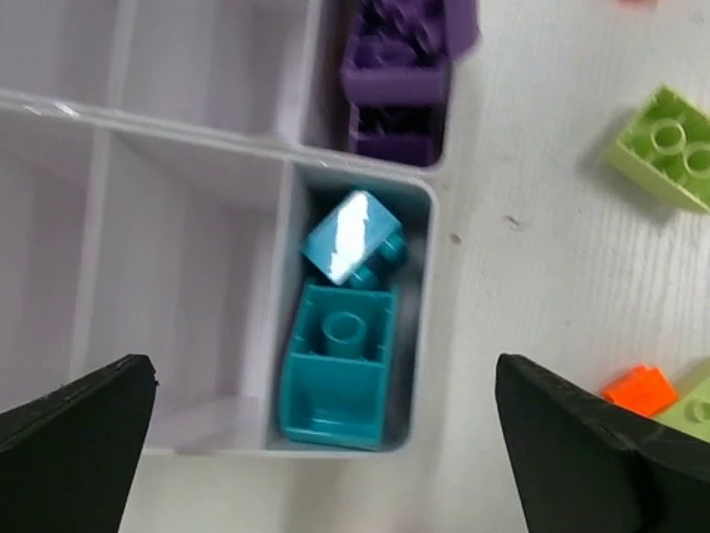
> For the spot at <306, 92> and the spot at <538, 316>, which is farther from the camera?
That would be the spot at <538, 316>.
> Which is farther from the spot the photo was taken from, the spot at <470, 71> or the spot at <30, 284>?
The spot at <470, 71> is further.
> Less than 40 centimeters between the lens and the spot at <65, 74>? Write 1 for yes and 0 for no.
1
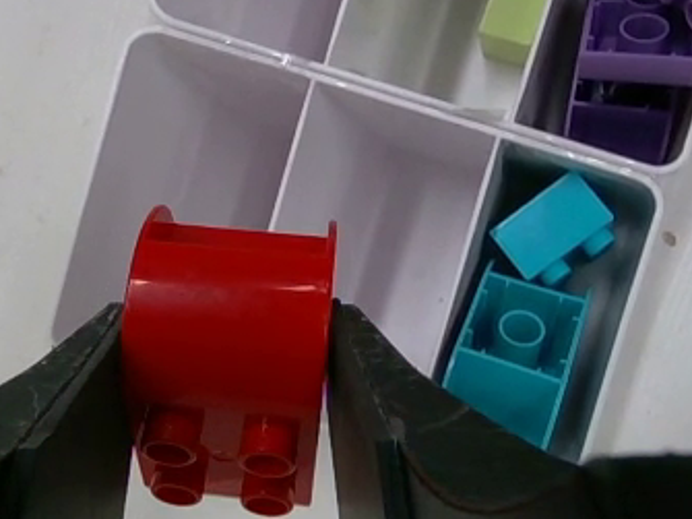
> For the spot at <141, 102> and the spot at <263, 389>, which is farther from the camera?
That would be the spot at <141, 102>.
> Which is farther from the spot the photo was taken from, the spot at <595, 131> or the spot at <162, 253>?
The spot at <595, 131> is further.
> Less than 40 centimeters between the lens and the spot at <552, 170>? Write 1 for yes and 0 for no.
1
